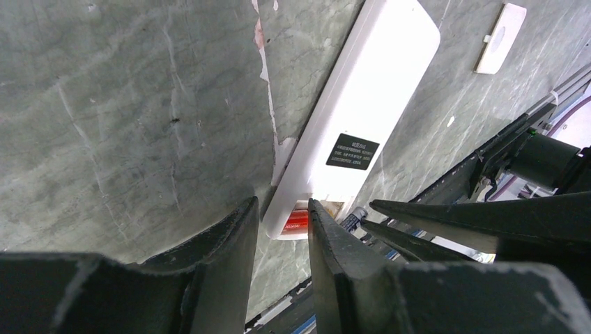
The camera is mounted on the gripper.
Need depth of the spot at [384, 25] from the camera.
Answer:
About 12.4 cm.
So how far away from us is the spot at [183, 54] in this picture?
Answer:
About 9.9 cm.
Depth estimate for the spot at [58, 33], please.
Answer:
About 7.7 cm.
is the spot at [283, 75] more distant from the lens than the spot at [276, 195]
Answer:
No.
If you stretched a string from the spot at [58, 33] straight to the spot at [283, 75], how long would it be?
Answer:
About 7.6 cm.
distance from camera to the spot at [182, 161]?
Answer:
About 11.9 cm.
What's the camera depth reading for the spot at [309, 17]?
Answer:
About 12.1 cm.
